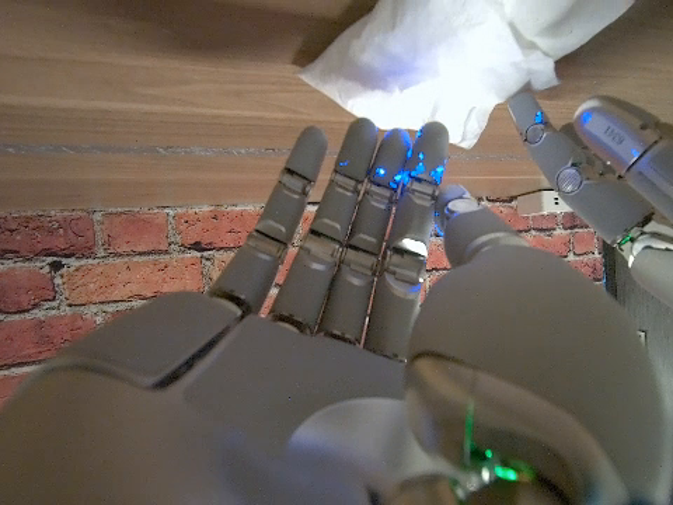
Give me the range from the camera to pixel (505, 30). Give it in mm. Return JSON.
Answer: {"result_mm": 133}
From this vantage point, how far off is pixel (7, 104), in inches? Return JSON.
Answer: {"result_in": 7.8}
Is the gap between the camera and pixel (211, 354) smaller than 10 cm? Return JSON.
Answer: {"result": true}
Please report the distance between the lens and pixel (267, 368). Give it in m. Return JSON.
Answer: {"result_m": 0.065}
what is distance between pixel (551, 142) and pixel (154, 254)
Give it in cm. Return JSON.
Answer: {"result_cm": 53.7}
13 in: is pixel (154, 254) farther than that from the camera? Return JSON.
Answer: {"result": true}
